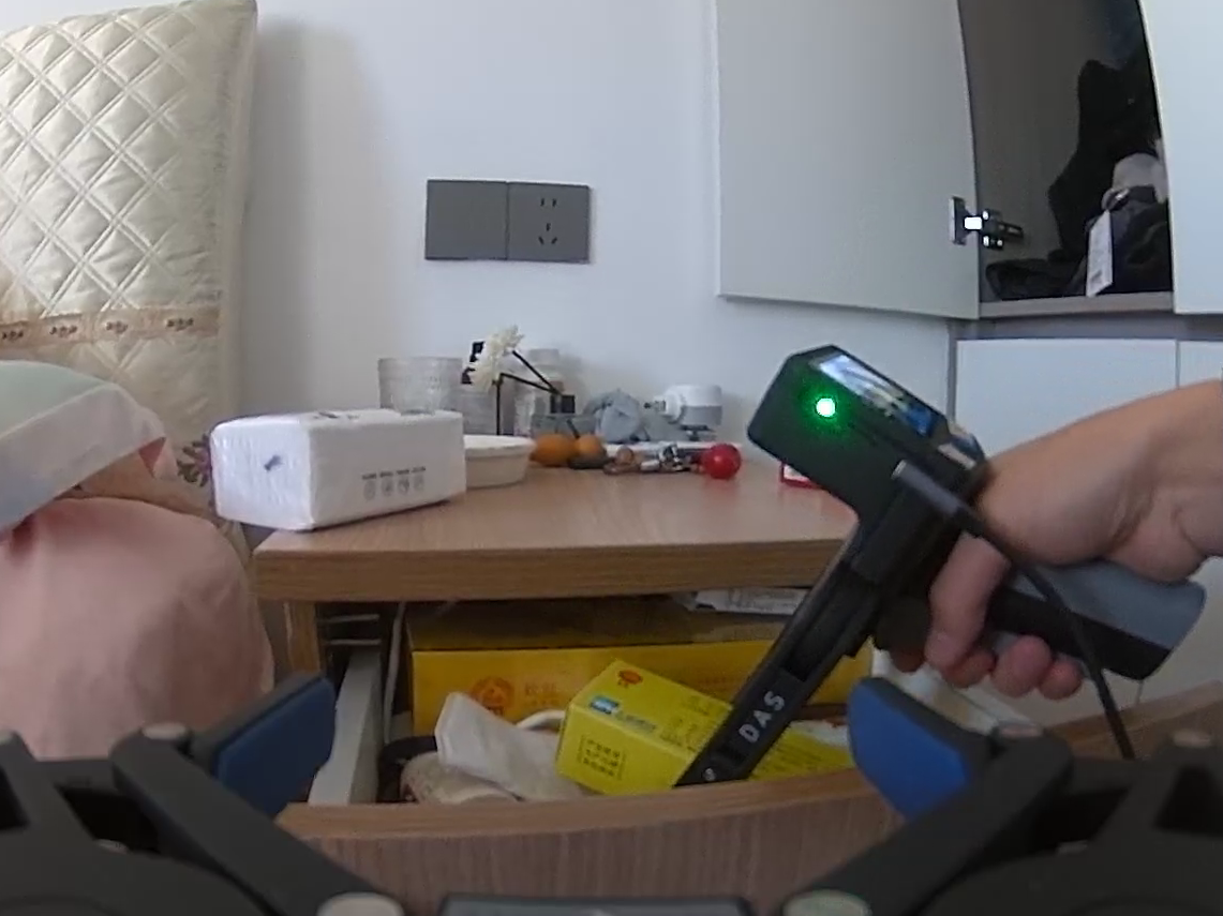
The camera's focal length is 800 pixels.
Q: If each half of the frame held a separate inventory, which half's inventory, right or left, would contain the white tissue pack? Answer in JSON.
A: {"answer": "left"}
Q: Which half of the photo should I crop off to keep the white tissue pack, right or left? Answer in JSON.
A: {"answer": "right"}
